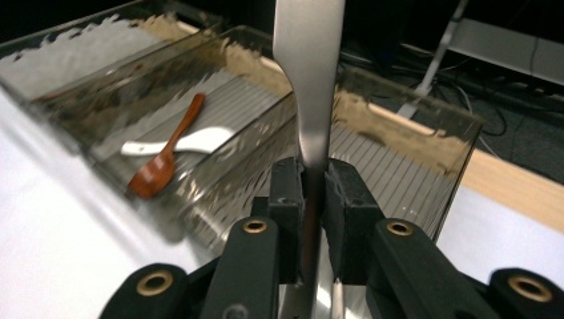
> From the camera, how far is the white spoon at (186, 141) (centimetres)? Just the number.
34
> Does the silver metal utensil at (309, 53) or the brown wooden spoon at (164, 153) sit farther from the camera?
brown wooden spoon
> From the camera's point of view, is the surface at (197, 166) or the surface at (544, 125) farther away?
surface at (544, 125)
